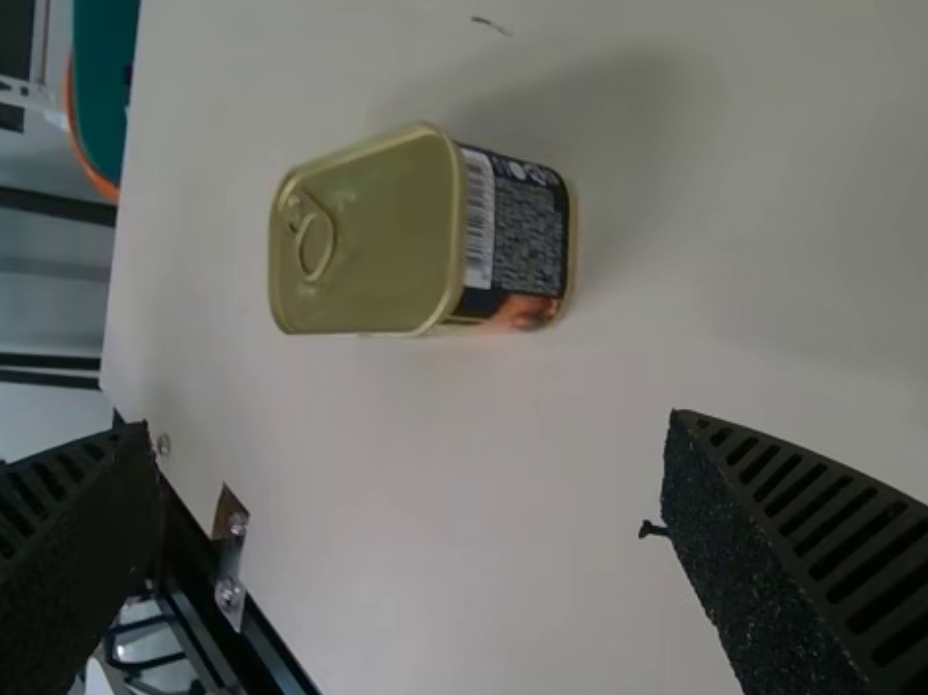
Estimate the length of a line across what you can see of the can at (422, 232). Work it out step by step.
True span ≈ 5.7 cm
Edges: (422, 123), (422, 333)
Apparent span = 333 − 123 = 210 px
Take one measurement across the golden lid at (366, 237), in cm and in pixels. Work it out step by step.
True span ≈ 5.6 cm
Edges: (366, 142), (366, 333)
Apparent span = 333 − 142 = 191 px
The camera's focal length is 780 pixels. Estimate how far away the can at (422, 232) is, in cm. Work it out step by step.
Depth = focal length × true span / apparent span = 780 × 5.7 / 210 = 21.2 cm
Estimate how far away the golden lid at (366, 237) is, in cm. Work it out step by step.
Depth = focal length × true span / apparent span = 780 × 5.6 / 191 = 22.9 cm
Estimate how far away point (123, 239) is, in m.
0.547
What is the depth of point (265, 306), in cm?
38.5
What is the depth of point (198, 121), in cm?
44.2
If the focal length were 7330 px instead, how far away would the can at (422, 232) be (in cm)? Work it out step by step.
Depth = focal length × true span / apparent span = 7330 × 5.7 / 210 = 199.0 cm
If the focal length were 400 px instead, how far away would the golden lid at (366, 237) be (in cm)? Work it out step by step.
Depth = focal length × true span / apparent span = 400 × 5.6 / 191 = 11.7 cm
